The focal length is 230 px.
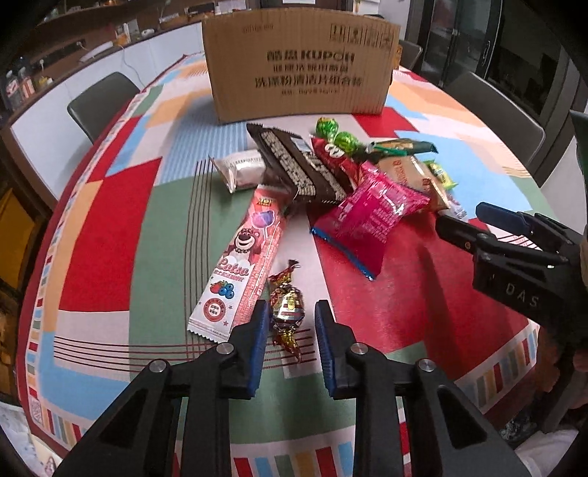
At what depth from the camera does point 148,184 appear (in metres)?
0.200

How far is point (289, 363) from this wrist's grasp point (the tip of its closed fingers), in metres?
0.033

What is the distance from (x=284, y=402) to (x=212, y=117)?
0.335 metres

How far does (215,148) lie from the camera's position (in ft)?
0.738

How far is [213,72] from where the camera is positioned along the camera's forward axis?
18.2cm

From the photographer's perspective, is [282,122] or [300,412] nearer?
[300,412]

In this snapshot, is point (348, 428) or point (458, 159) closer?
point (348, 428)

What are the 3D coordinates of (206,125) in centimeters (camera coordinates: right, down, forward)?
(-11.4, -16.8, 25.6)

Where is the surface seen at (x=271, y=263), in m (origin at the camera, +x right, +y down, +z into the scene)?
(-0.013, 0.009, 0.147)

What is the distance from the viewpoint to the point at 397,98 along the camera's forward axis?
12.69 inches

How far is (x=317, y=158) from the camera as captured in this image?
18.8 centimetres

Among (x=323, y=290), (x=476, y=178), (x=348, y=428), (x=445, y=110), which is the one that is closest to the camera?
(x=348, y=428)

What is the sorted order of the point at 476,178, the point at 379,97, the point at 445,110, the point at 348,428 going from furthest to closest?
1. the point at 445,110
2. the point at 379,97
3. the point at 476,178
4. the point at 348,428

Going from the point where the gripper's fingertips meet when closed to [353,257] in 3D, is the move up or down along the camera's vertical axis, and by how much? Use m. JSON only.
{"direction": "up", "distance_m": 0.029}

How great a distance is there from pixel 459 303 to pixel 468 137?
1.110 ft

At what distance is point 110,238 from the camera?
0.541 ft

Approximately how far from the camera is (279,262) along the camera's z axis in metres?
0.154

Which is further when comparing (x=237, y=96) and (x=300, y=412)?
(x=237, y=96)

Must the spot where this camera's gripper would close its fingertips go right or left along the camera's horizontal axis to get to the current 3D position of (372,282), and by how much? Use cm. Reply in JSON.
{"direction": "right", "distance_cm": 5.5}

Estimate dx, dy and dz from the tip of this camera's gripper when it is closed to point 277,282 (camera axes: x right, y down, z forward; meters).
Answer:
(-0.008, -0.015, 0.005)

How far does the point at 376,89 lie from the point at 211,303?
0.310 metres

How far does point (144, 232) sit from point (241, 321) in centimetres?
12.2

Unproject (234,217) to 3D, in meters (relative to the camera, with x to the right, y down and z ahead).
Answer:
(-0.045, -0.025, 0.173)

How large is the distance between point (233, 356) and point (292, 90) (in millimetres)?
276

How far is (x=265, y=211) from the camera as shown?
6.40 inches

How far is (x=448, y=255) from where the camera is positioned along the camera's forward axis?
6.09 inches

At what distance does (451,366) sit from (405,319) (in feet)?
0.172
